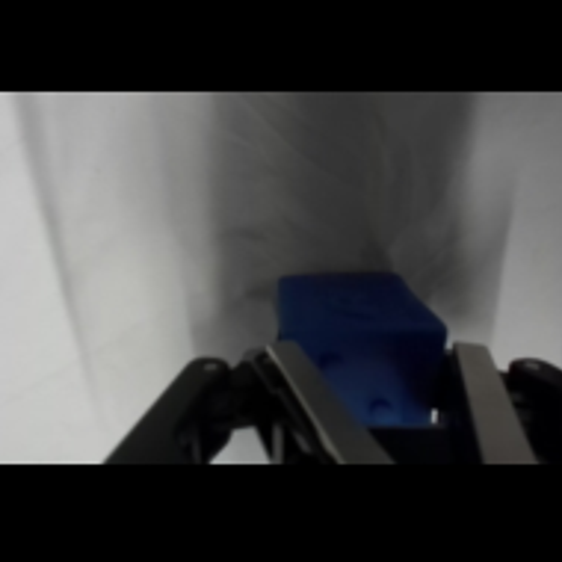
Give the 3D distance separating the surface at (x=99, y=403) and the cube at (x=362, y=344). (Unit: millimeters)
148 millimetres
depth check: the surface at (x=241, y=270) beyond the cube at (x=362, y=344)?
yep
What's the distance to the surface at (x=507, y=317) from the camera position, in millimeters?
173 millimetres
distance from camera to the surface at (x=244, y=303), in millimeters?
169 millimetres
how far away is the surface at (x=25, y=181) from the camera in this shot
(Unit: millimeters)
151 millimetres
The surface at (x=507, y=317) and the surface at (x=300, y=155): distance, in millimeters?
124 millimetres
